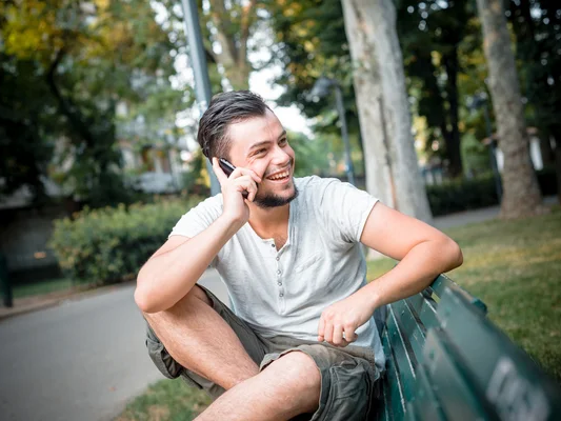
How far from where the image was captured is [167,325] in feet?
8.38

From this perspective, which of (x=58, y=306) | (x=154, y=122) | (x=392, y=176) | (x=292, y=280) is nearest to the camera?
(x=292, y=280)

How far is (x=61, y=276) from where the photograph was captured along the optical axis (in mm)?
29835

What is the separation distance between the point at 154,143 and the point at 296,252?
2443 centimetres

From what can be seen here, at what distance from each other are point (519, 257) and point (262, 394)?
7.63 meters

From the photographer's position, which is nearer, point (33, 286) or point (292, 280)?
point (292, 280)

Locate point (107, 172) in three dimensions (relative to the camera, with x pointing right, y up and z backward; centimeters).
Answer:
(-866, 193, -2895)

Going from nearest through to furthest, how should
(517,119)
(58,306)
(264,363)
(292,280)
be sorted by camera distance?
1. (264,363)
2. (292,280)
3. (58,306)
4. (517,119)

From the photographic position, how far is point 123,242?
15.8 metres

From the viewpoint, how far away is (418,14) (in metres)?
21.5

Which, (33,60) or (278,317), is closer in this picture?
(278,317)

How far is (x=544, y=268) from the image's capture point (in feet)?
24.2

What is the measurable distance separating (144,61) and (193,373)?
1928cm

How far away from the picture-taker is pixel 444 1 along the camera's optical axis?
25.2 metres

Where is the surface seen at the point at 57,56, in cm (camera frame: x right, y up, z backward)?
(-984, 680, -2541)

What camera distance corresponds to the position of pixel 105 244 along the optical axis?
1533 centimetres

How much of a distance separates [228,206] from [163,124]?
22.4 metres

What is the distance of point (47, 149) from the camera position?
25.7m

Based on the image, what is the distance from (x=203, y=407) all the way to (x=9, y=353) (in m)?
5.37

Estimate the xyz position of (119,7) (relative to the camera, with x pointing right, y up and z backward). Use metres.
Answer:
(-5.61, 7.05, -20.10)

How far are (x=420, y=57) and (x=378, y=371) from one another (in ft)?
77.2

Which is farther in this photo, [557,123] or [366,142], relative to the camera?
[557,123]

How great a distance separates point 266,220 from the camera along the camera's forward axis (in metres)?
2.88
